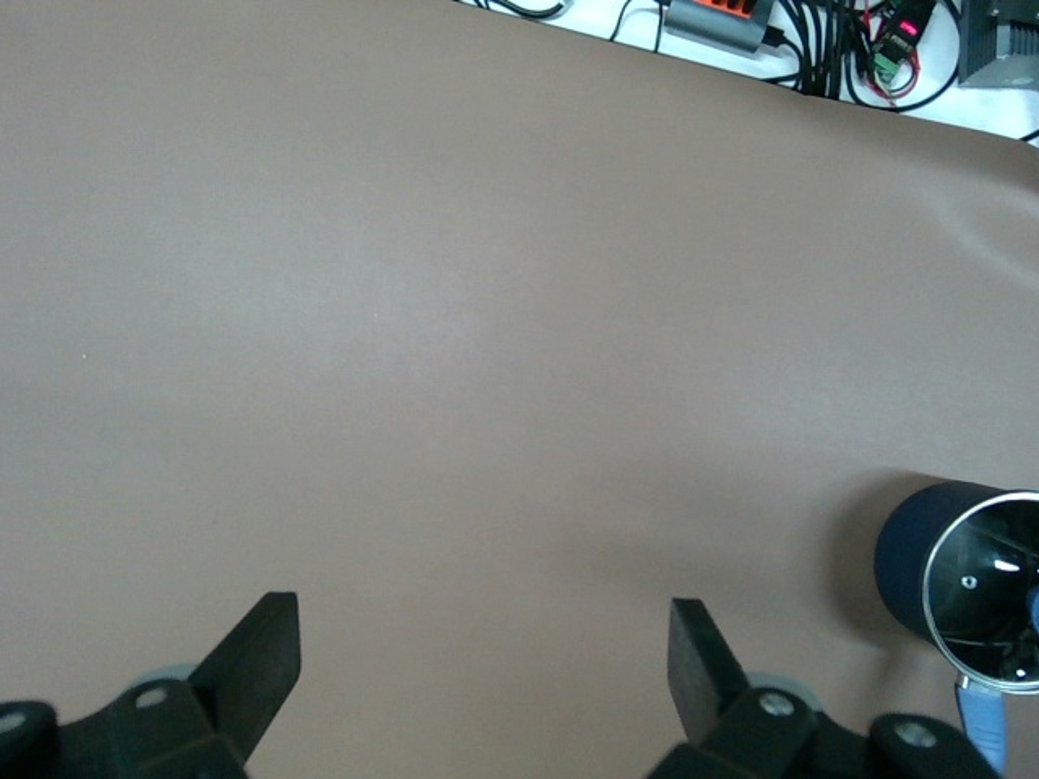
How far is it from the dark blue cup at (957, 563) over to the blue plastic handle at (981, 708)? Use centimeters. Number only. 12.4
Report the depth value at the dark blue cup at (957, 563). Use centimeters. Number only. 59.3
